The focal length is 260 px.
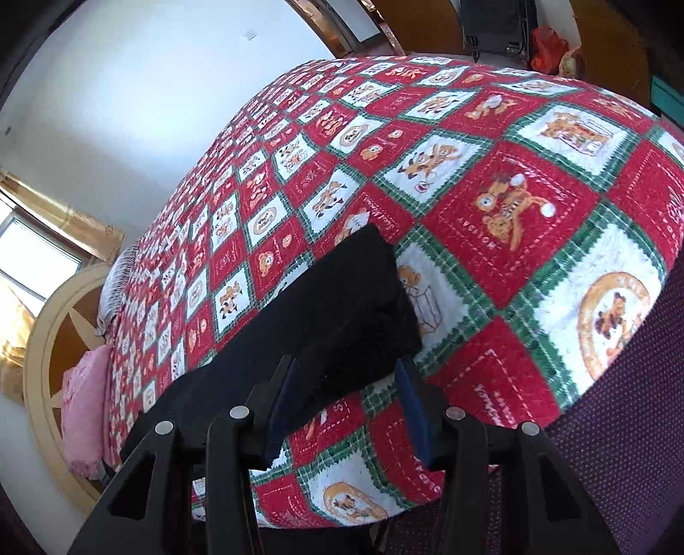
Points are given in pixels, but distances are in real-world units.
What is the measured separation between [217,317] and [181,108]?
2.248m

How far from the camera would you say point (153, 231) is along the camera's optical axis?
1.105m

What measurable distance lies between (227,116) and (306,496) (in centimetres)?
247.9

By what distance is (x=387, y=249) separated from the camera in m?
0.187

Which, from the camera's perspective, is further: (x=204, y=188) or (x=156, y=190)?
(x=156, y=190)

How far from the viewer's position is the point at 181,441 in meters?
0.062

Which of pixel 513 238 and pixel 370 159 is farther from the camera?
pixel 370 159

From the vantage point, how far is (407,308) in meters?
0.154

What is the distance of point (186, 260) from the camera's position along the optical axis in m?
0.535

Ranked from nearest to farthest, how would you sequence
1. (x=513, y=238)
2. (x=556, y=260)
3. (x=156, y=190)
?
(x=556, y=260)
(x=513, y=238)
(x=156, y=190)

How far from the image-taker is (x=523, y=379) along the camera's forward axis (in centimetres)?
9.1

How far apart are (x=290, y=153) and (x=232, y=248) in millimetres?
216

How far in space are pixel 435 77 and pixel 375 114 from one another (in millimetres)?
137

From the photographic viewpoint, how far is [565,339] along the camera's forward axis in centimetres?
8.3

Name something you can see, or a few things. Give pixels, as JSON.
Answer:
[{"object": "curved headboard", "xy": [36, 367]}, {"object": "pink pillow", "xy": [84, 410]}, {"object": "pants", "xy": [342, 308]}]

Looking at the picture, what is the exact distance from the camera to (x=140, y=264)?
0.966m

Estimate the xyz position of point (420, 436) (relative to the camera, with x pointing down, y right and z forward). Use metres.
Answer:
(0.046, 0.024, 0.073)

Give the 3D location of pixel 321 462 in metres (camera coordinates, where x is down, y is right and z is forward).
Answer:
(0.121, -0.017, 0.160)
